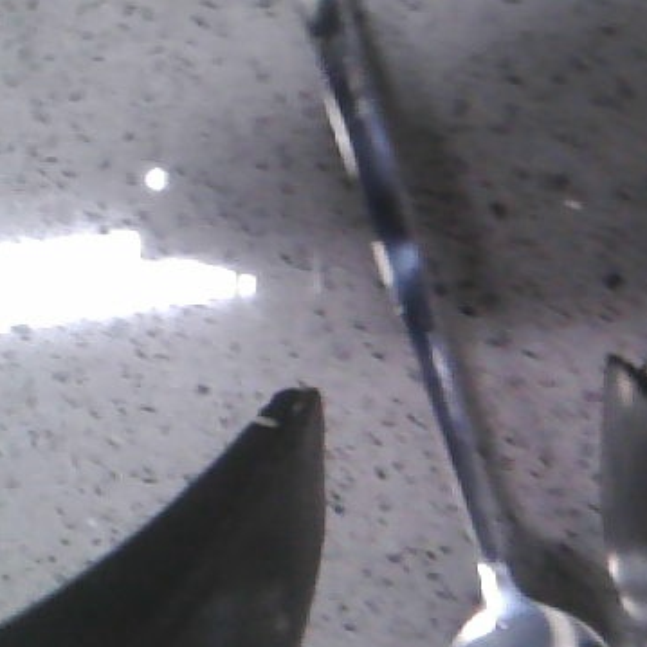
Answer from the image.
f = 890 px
Along the gripper's pointing direction, how far is the fingertip plane from the spoon at [512, 629]?
about 4.8 cm
How much do I need to move up or down, in my own frame, to center the gripper on the spoon at [512, 629]?
7.9 cm down
Sideways move to line up with the spoon at [512, 629], please.
0.9 cm to the right
